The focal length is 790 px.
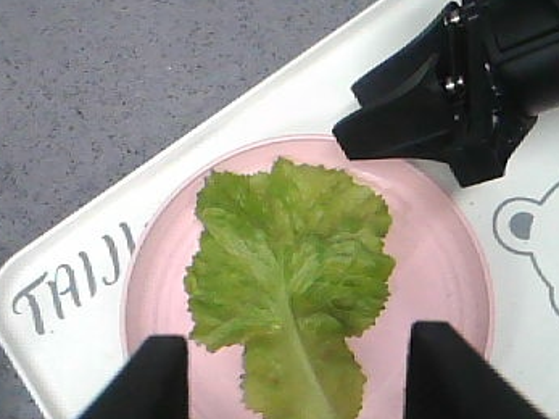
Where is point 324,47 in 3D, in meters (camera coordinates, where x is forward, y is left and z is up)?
(0.486, -0.029, 0.101)

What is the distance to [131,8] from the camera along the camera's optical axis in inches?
20.49

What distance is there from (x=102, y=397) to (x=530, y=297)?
0.354 metres

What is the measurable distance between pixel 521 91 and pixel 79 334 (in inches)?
10.22

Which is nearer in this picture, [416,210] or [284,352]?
[284,352]

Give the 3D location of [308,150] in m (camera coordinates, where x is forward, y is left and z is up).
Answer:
(0.451, -0.017, 0.034)

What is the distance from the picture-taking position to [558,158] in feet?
1.445

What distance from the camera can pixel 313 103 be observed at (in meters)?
0.476

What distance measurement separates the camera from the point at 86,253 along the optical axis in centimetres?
44.8

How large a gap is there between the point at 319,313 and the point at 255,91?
14.7cm

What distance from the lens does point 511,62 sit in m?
0.334

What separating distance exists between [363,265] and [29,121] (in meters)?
0.229

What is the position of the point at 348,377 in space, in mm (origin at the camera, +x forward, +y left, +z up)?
(398, -35, -85)

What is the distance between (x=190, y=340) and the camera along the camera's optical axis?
423mm

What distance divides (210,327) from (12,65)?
0.750 feet

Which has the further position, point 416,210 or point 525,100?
point 416,210

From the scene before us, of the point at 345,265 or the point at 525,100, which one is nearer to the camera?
the point at 525,100

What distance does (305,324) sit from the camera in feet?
1.323

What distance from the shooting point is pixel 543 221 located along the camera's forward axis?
1.402ft

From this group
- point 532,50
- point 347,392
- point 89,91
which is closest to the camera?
point 532,50

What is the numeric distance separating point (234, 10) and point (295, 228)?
6.58 inches

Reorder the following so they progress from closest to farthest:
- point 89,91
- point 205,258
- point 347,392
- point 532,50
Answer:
point 532,50 → point 347,392 → point 205,258 → point 89,91

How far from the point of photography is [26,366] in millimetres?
421
